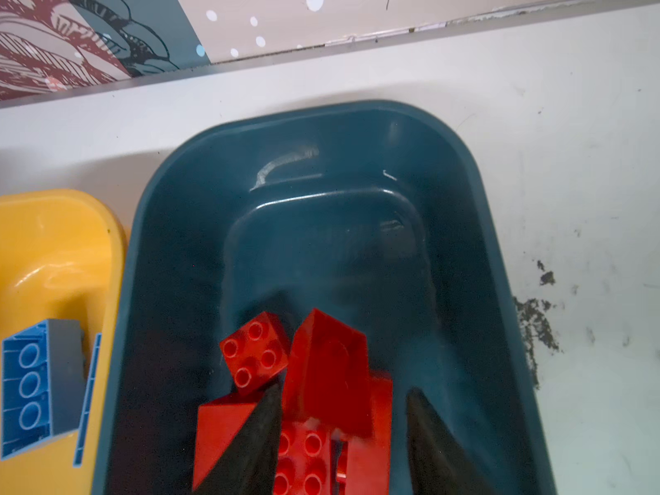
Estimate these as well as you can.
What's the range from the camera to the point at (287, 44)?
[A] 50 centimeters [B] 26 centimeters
B

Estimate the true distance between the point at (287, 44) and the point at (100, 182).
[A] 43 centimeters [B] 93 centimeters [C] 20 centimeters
C

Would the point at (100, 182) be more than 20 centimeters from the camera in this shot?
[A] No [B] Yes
B

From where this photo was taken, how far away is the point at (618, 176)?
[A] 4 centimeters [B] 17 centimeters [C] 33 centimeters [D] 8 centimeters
B

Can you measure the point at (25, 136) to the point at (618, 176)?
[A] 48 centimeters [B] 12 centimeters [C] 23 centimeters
A

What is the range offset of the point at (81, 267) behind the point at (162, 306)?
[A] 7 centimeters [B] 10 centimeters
A

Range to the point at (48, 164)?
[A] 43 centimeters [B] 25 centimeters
B

